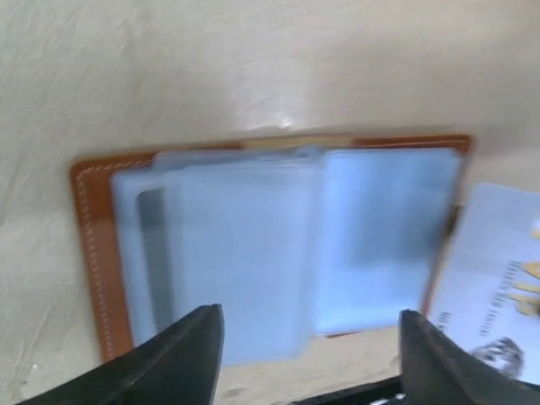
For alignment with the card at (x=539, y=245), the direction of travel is right.
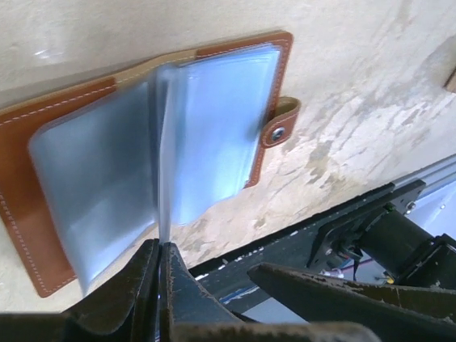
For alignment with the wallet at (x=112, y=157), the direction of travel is left.
